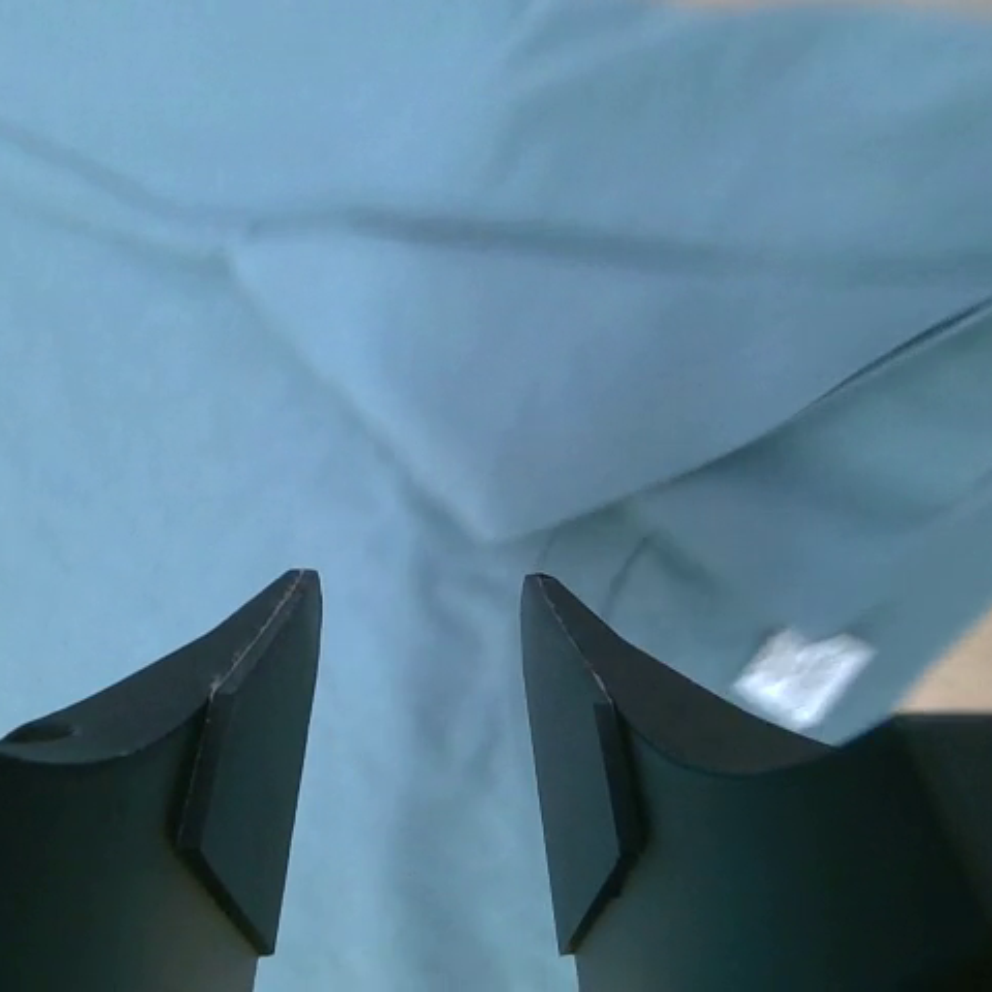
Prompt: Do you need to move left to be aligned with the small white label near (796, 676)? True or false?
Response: False

